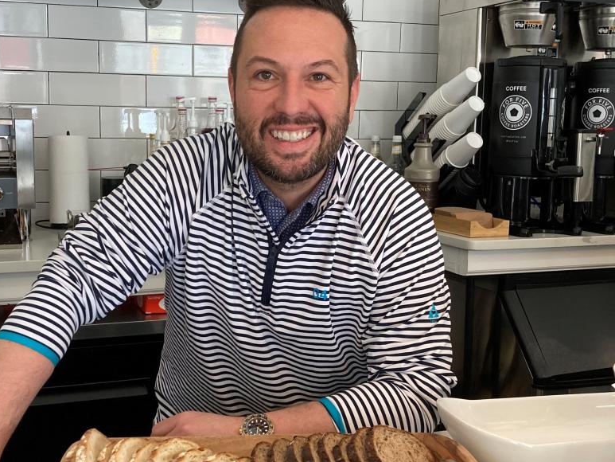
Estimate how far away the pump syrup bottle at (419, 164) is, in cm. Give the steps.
Opposite edges: (430, 115), (430, 211)
Physical span ≈ 30.8 cm
Span in pixels = 211 - 115 = 96 px
Focal length ≈ 820 px
Distance from the camera = focal length × physical span / span in pixels = 820 × 30.8 / 96 = 263.1 cm
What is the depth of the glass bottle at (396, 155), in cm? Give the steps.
Opposite edges: (399, 135), (396, 171)
Physical span ≈ 12.8 cm
Span in pixels = √((399 - 396)² + (171 - 135)²) = 36 px
Distance from the camera = focal length × physical span / span in pixels = 820 × 12.8 / 36 = 291.6 cm
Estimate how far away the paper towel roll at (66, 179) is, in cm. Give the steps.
Opposite edges: (68, 133), (69, 223)
Physical span ≈ 28.5 cm
Span in pixels = √((69 - 68)² + (223 - 133)²) = 90 px
Distance from the camera = focal length × physical span / span in pixels = 820 × 28.5 / 90 = 259.7 cm
